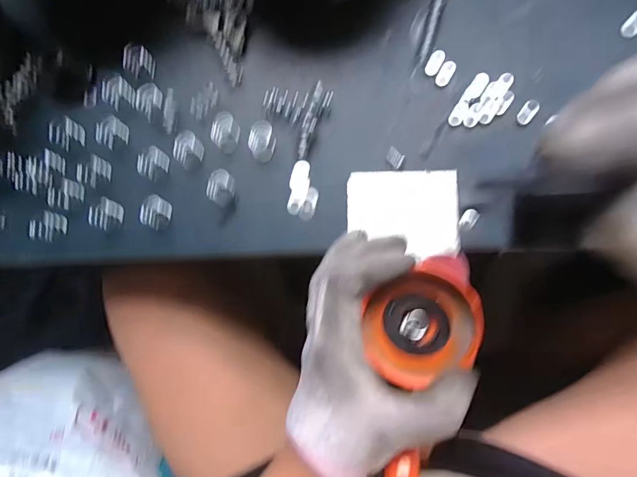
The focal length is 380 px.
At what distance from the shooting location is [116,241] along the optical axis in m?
0.294

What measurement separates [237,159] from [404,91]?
13.7cm

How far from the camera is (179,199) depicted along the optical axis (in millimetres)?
291

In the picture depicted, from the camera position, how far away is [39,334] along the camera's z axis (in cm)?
71.6

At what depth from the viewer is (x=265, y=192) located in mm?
290

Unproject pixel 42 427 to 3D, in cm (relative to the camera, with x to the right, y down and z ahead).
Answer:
(-24.5, 16.8, 32.1)

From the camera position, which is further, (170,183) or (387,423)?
(170,183)

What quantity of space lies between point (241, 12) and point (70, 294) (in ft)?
2.338

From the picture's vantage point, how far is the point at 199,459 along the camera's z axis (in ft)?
1.127

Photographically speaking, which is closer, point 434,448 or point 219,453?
point 219,453

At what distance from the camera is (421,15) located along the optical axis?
0.299m

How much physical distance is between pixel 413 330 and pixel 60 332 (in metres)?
0.811

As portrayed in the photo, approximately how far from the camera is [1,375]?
36.2 cm

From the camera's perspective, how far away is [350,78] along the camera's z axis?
29.5cm

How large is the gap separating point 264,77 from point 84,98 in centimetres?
15.3

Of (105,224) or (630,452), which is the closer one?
(105,224)

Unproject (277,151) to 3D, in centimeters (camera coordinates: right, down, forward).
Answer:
(-3.1, -6.6, 29.1)

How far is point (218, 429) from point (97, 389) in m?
0.155

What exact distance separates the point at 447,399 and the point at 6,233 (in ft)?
1.158

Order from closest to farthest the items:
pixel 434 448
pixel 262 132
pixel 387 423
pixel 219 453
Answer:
pixel 387 423, pixel 262 132, pixel 219 453, pixel 434 448

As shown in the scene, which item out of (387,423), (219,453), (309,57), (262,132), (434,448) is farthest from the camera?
(434,448)

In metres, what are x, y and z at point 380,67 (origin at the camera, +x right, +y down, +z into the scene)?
(0.047, -0.131, 0.298)

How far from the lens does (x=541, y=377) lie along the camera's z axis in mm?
413
